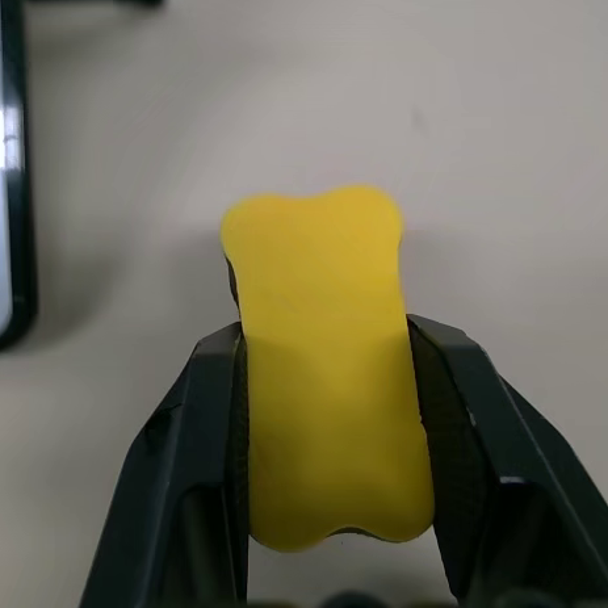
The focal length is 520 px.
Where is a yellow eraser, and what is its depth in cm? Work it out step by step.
Pixel: (338, 437)
Opposite edges: (310, 198), (343, 530)
Size in the image = √((343 − 310)² + (530 − 198)²) = 334 px
Actual size ≈ 5.7 cm
Distance from the camera = focal length × actual size / size in the image = 520 × 5.7 / 334 = 8.9 cm
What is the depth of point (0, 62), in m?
0.095
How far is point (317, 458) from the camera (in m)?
0.081
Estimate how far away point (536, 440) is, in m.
0.064
